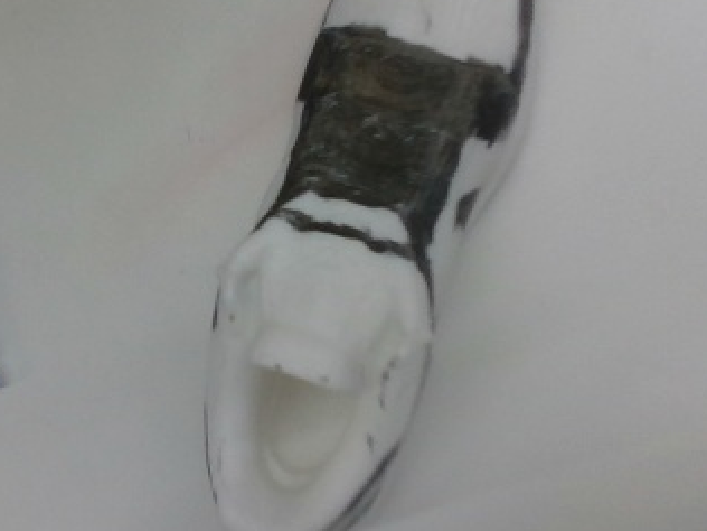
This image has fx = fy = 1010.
shoe visible: YES
the surface at (10, 285) distance to camera: 27.5 centimeters
greater camera distance (the surface at (271, 310), the surface at (90, 57)): the surface at (90, 57)
